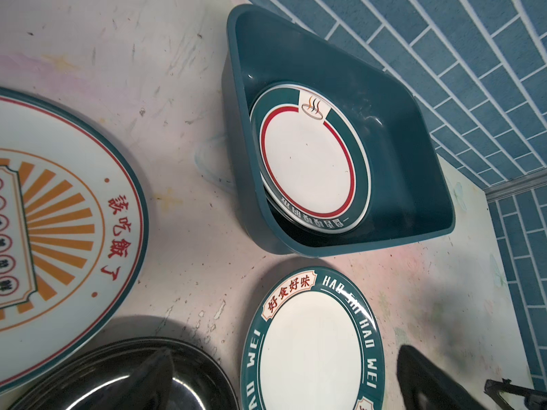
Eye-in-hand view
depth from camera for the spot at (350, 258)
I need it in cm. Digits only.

31.0

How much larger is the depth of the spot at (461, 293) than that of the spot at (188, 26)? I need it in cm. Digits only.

12.7

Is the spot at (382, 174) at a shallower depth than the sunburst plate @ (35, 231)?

No.

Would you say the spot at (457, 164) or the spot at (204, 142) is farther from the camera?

spot at (457, 164)

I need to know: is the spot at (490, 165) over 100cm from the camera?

No.

